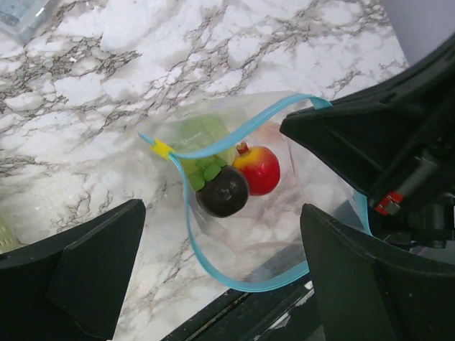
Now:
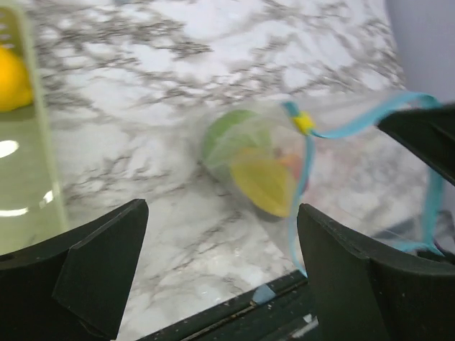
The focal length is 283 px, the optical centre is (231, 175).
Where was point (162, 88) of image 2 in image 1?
[100, 116]
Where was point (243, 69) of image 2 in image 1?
[181, 61]
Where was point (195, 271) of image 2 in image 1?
[185, 277]
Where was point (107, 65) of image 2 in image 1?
[36, 114]
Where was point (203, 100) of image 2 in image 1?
[147, 112]
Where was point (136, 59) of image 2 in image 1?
[63, 97]
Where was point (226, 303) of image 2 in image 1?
[225, 293]
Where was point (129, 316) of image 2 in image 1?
[135, 333]
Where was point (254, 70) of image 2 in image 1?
[194, 58]
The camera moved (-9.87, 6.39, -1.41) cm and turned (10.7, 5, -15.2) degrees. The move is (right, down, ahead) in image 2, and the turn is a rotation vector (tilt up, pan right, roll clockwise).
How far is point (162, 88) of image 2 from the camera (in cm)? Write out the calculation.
Match in image 1: (100, 116)
Lens distortion: small
Corrected for the turn = (100, 116) rotated by (-10.7, -5, 15.2) degrees = (88, 132)
Shift in x = 88 - 162 = -74 px
Pixels from centre = 88 - 231 = -143 px
Depth = (focal length * move right - pixels from centre * move ahead) / shift = (283 * (-9.87) - (-143) * (-1.41)) / (-74) = (-2793.21 - 201.63) / (-74) = -2994.84 / (-74) = 40.5 cm
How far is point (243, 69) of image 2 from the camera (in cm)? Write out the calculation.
Match in image 1: (181, 61)
Lens distortion: small
Corrected for the turn = (181, 61) rotated by (-10.7, -5, 15.2) degrees = (183, 105)
Shift in x = 183 - 243 = -60 px
Pixels from centre = 183 - 231 = -48 px
Depth = (focal length * move right - pixels from centre * move ahead) / shift = (283 * (-9.87) - (-48) * (-1.41)) / (-60) = (-2793.21 - 67.68) / (-60) = -2860.89 / (-60) = 47.7 cm
